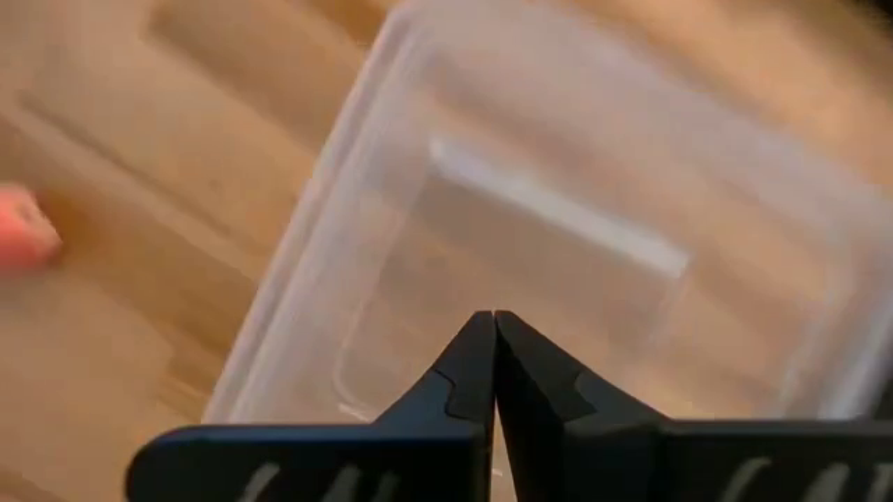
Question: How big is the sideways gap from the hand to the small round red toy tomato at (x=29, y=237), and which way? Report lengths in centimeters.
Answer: left 15.9

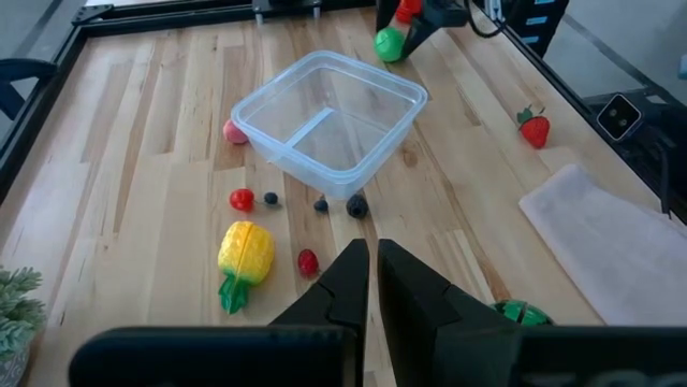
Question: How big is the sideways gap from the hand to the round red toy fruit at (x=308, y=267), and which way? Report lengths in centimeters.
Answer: left 4.6

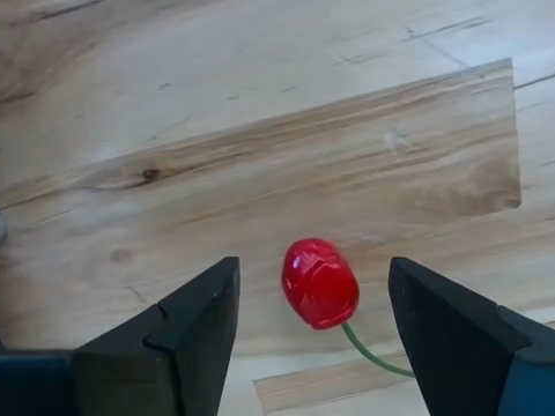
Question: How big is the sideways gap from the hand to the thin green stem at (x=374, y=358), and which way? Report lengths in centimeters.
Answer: right 2.0

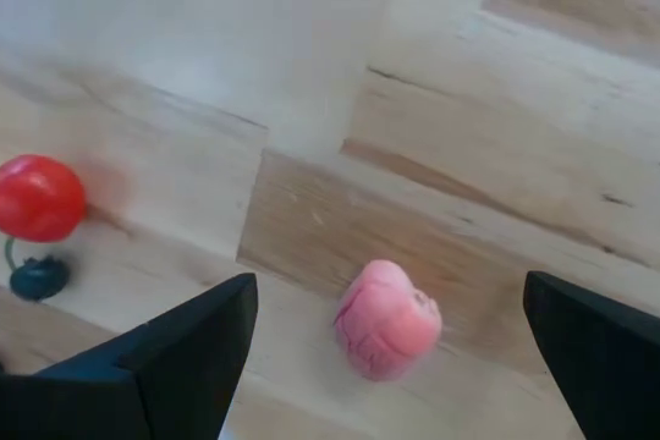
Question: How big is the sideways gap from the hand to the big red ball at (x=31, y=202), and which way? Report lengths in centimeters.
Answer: left 10.2

